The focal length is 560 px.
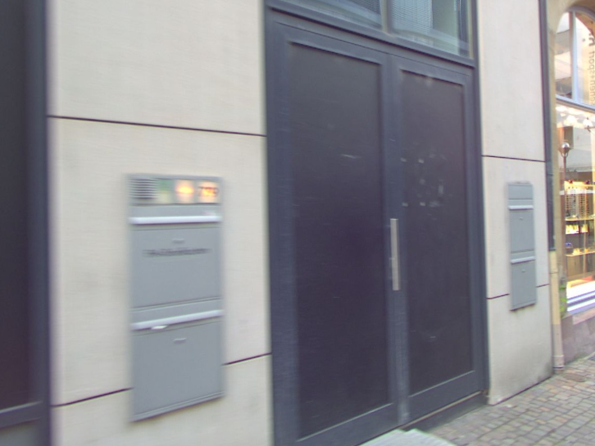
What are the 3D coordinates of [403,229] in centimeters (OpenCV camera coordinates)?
(65, 3, 340)

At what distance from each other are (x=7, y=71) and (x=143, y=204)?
0.66 metres

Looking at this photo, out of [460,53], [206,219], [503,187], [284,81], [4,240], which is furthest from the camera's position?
[503,187]

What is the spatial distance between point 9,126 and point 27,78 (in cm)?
18

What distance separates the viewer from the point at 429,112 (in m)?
3.63

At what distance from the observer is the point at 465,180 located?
12.7ft

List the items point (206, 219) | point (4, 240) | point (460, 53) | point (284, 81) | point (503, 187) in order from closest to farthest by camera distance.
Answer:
point (4, 240) < point (206, 219) < point (284, 81) < point (460, 53) < point (503, 187)

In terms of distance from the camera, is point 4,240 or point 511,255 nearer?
point 4,240

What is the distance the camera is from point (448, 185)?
12.5 feet

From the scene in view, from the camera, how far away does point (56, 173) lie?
2084 millimetres

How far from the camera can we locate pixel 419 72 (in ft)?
11.6

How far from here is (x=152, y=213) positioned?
2314 mm

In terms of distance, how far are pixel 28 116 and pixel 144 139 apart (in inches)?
17.0

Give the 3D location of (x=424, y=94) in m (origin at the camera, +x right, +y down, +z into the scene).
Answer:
(0.83, -0.81, 3.57)

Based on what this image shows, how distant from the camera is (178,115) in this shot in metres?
2.39

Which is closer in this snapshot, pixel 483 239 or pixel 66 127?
pixel 66 127

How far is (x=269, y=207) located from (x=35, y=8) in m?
1.26

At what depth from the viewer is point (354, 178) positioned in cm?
316

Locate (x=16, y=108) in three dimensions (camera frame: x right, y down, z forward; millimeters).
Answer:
(-989, -391, 1992)

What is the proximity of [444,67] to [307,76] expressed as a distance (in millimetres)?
1313

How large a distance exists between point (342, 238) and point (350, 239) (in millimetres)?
54

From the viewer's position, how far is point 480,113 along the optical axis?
158 inches

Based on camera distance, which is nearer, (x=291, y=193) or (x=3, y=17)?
(x=3, y=17)
